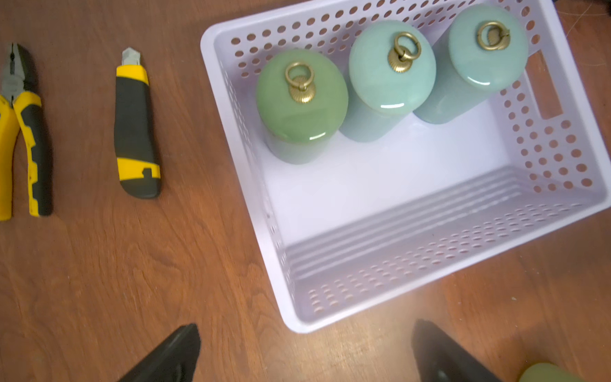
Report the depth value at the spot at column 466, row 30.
21.4 cm.
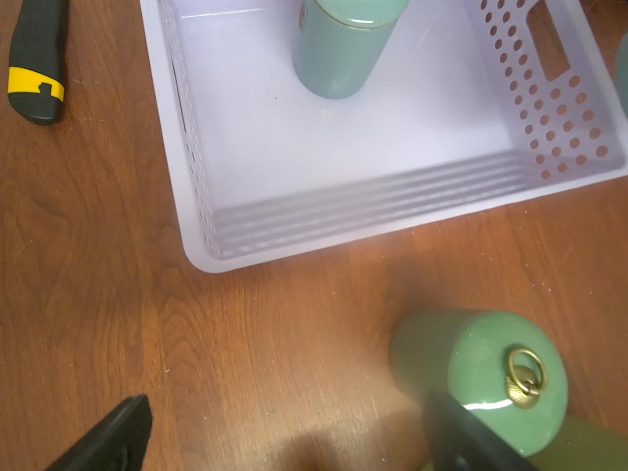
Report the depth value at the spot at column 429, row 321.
23.6 cm.
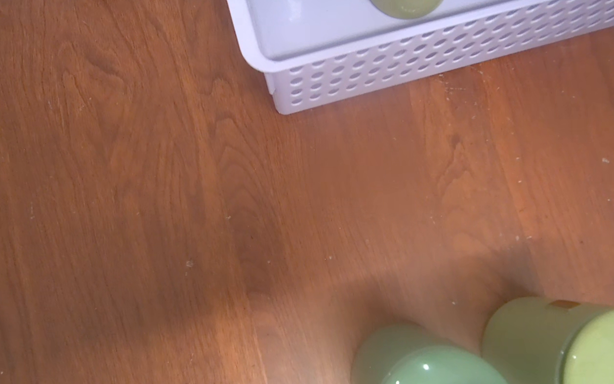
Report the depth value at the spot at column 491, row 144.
27.5 cm.
